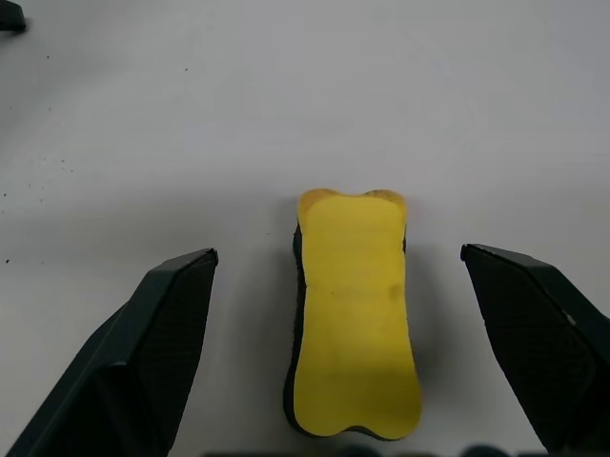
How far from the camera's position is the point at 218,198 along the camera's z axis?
5.55 inches

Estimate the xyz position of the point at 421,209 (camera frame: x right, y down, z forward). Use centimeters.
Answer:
(4.4, -0.7, 13.4)

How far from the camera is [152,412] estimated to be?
0.06 metres

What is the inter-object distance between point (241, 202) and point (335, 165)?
0.04m

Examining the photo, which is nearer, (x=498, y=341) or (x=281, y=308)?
(x=498, y=341)

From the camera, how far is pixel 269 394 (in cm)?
10.4

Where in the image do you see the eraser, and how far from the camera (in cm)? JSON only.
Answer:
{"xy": [353, 315], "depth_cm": 9.9}

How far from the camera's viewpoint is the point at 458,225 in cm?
13.0

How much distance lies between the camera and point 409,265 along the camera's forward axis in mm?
124

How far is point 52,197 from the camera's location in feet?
0.47

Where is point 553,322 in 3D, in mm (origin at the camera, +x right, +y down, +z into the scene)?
(46, 17, 68)

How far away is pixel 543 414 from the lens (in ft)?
0.23

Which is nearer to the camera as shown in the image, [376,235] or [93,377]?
[93,377]

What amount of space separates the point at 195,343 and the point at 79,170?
106mm

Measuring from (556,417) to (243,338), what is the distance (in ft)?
0.25

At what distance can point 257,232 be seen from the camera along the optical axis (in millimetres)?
131

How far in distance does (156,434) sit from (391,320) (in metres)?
0.06

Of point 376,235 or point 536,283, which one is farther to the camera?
point 376,235
